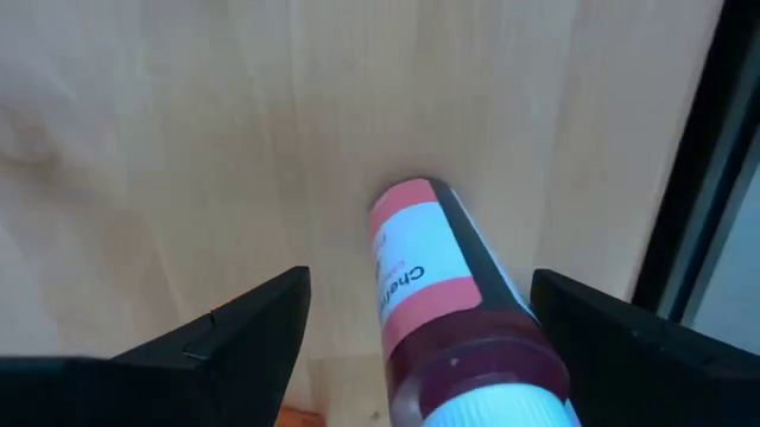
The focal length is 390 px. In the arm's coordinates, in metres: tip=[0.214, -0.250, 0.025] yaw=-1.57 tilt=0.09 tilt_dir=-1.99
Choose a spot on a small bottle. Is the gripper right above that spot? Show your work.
Small bottle: pixel (476, 373)
Going straight down, the gripper lands at: (403, 234)
Error right in the picture ≈ 0.001 m
Error up in the picture ≈ 0.013 m, after correcting for the viewing angle (in raw pixels, the point is below the landing spot)
Picture right, in the arm's axes = (cos(yaw), sin(yaw)) = (cos(-1.57), sin(-1.57)) = (0.001, -1.000)
Picture up, in the arm's axes = (-sin(yaw), cos(yaw)) = (1.000, 0.001)
Move = error right * picture right + error up * picture up = 0.001 * (0.001, -1.000) + 0.013 * (1.000, 0.001) = (0.013, -0.001) m
Goal = tip + move = (0.214, -0.250) + (0.013, -0.001) = (0.227, -0.251) m
Distance to move = sqrt(0.013^2 + (-0.001)^2) = 0.013 m
Lined up (within 0.02 m)? 0.013 < 0.02, so yes
